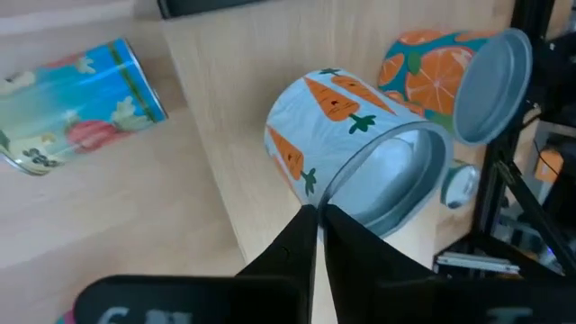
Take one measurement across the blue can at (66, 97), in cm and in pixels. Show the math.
True span ≈ 6.1 cm
Opposite edges: (51, 63), (91, 150)
Apparent span = √((91 - 51)² + (150 - 63)²) = 96 px
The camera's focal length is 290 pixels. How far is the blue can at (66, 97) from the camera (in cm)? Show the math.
Distance = focal length · true span / apparent span = 290 · 6.1 / 96 = 18.4 cm
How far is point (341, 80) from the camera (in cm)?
12.9
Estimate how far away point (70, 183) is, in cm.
26.1
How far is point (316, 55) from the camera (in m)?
0.17
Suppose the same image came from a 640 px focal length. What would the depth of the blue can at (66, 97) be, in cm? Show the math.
Distance = focal length · true span / apparent span = 640 · 6.1 / 96 = 40.7 cm
